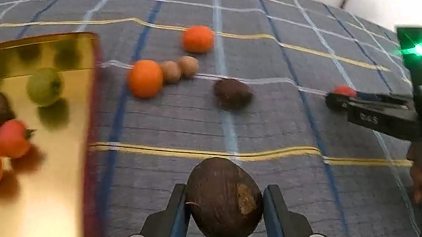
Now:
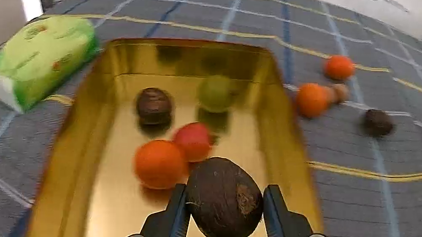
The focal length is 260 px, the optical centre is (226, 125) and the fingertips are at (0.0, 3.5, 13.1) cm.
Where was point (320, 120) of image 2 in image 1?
[161, 99]
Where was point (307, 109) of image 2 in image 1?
[138, 89]
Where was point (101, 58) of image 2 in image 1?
out of view
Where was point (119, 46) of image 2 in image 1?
out of view
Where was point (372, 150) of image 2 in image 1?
[222, 126]
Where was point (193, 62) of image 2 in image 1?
[46, 58]
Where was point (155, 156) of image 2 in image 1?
out of view
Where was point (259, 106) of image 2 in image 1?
[87, 92]
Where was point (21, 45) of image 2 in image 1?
out of view
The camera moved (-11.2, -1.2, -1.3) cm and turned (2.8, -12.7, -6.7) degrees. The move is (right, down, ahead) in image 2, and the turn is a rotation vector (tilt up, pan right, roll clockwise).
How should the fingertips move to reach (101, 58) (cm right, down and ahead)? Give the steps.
In image 1: out of view, so can't triangulate
Depth by eye ≈ 22.5 cm
Right of the camera ≈ -12.2 cm
Down from the camera ≈ -6.5 cm
Offset = (right, down, depth) - fingertips = (-12.2, -6.5, 22.5) - (0.0, 3.5, 13.1) = (-12.2, -10.0, 9.4) cm
If I closed now, would that point be between the fingertips? no
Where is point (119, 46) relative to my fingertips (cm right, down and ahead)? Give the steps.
In image 1: out of view, so can't triangulate
Depth by eye ≈ 25.0 cm
Right of the camera ≈ -11.4 cm
Down from the camera ≈ -8.4 cm
Offset = (right, down, depth) - fingertips = (-11.4, -8.4, 25.0) - (0.0, 3.5, 13.1) = (-11.4, -11.9, 11.9) cm
If I closed now, would that point be between the fingertips? no
